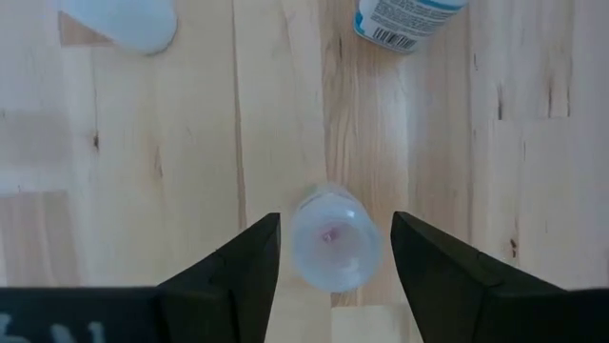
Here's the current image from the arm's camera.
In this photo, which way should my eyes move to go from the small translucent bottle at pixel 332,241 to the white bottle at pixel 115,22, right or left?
left
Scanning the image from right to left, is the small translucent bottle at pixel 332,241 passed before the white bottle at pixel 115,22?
yes
